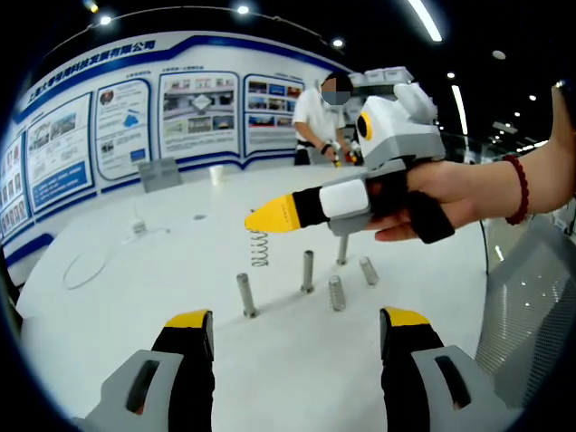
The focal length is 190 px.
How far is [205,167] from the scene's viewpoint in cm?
203.9

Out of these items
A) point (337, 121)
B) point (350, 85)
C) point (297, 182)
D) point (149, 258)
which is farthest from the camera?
point (337, 121)

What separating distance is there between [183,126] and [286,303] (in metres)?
2.16

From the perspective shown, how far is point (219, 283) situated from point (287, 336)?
128mm

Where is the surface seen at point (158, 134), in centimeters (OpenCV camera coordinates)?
(-136.7, -86.9, 156.3)

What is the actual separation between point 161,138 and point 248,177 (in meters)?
1.46

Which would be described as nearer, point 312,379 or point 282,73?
point 312,379

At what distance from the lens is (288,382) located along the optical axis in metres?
0.12

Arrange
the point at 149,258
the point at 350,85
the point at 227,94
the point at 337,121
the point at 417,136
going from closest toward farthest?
the point at 417,136 < the point at 149,258 < the point at 350,85 < the point at 337,121 < the point at 227,94

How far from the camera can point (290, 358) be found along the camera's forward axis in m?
0.14

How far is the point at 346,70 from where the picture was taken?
2762 millimetres

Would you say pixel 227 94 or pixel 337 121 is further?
pixel 227 94

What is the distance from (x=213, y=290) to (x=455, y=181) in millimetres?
295

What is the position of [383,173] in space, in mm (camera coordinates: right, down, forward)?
(65, -30, 118)

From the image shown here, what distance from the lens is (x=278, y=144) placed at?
2522mm

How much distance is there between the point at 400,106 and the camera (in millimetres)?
121

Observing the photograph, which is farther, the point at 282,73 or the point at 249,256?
the point at 282,73

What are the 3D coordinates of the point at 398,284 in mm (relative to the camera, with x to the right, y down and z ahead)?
(156, 97, 228)

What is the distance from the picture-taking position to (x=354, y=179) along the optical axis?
0.386 feet

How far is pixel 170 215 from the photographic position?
0.50 m

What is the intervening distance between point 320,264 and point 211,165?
83.99 inches

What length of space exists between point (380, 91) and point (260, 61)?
169.4 centimetres

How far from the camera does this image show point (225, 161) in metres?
2.18
